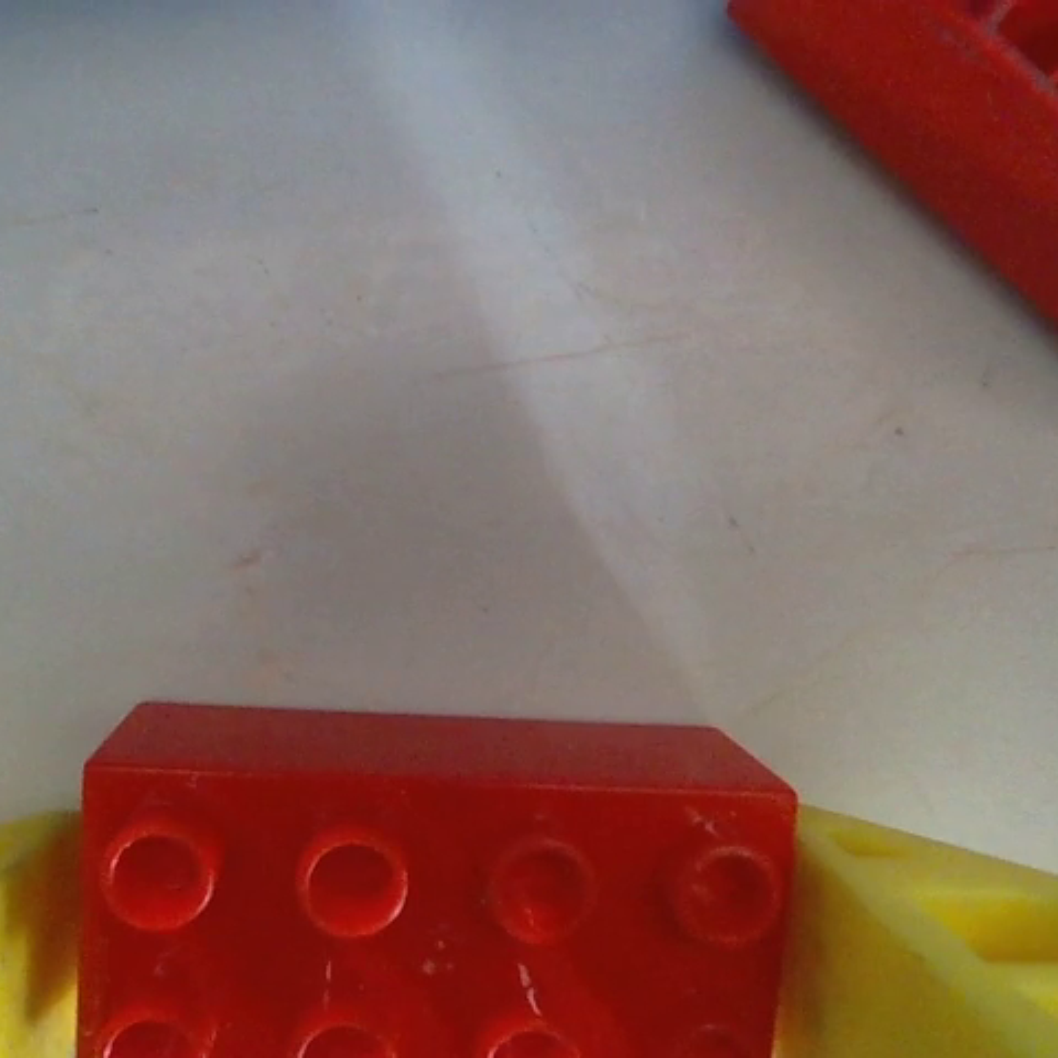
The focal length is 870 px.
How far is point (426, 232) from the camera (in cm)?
8.9
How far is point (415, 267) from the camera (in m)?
0.090
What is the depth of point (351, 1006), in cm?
7.5
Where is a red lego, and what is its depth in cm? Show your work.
Location: (316, 882)
Endpoints: (84, 879), (785, 896)
Size in the image = √((785 - 84)² + (896 - 879)²) = 701 px
Actual size ≈ 6.1 cm
Distance = focal length · actual size / size in the image = 870 · 6.1 / 701 = 7.6 cm
